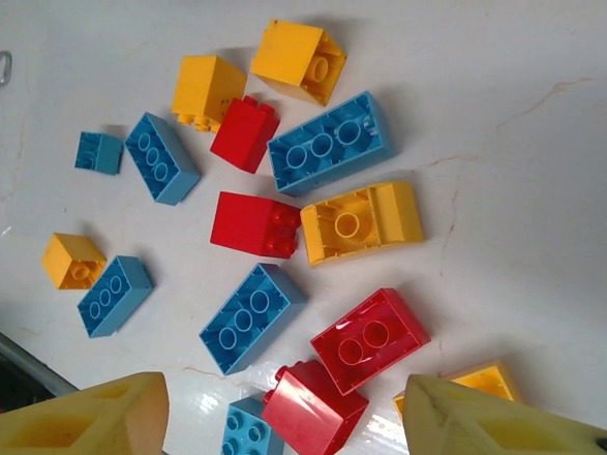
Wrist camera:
Input: If the yellow-orange lego at (210, 82) were removed, would the number of items to the right of the gripper, from the camera's view, go down?
A) yes
B) no
Output: B
Input: Putting the blue brick at (342, 142) and the yellow-orange lego at (210, 82) in a lunchbox without changing their sideways order in the image, on which side does the blue brick at (342, 142) end up: left or right?
A) left
B) right
Output: B
Input: If the image is read out row by row starting from the top, is the blue brick at (342, 142) reached before the yellow lego at (297, 61)?
A) no
B) yes
Output: A
